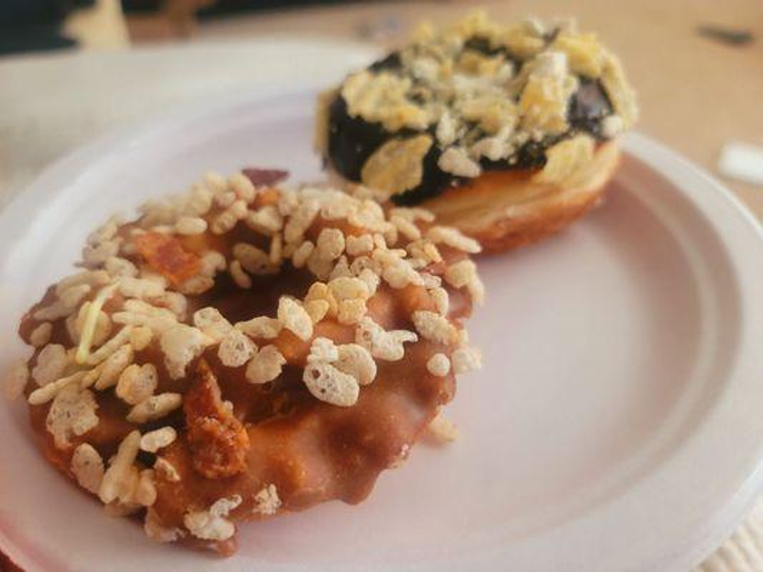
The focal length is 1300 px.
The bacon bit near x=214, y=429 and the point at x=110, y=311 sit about 4.0 cm from each other.
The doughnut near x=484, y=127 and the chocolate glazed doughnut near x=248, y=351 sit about 9.7 cm from each other.
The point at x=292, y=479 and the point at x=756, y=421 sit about 9.9 cm from each other.
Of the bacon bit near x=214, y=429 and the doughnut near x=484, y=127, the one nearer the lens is the bacon bit.
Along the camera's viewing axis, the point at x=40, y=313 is 27.4 cm out.
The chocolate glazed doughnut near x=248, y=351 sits 25.3 cm from the camera.
